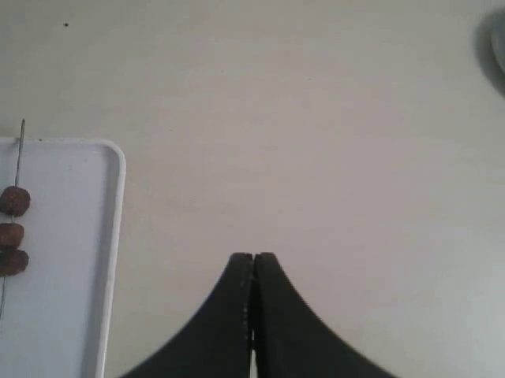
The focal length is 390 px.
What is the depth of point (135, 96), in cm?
44.6
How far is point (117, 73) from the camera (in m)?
0.457
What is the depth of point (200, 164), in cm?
41.8
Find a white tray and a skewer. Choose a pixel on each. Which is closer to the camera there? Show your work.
White tray: at (57, 315), depth ~ 33.9 cm
Skewer: at (21, 135), depth ~ 40.4 cm
Comparison: 33.9 < 40.4
Closer to the camera: white tray
